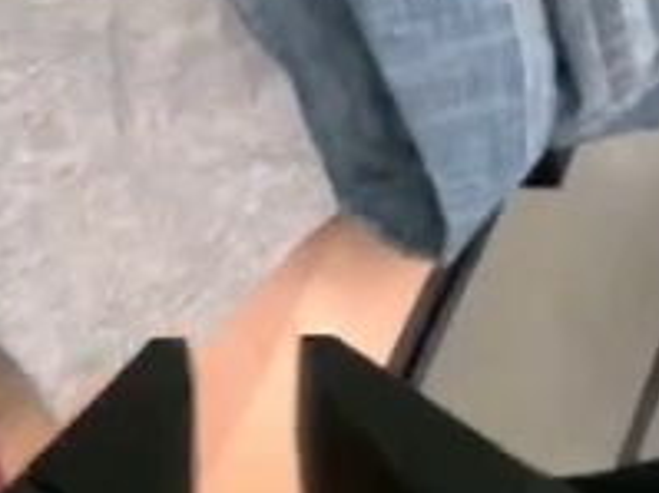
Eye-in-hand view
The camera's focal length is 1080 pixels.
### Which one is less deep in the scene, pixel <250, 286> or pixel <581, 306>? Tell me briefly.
pixel <250, 286>

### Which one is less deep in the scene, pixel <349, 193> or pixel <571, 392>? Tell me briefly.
pixel <349, 193>

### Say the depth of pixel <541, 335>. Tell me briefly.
Roughly 2.20 metres from the viewpoint.

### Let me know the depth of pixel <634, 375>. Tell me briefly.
Around 2.48 metres.

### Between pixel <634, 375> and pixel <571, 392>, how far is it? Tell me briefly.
Looks like 0.25 metres.

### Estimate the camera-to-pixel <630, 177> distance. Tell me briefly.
Maybe 2.43 metres.

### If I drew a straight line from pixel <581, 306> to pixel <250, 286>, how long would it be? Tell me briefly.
I get 2.10 metres.

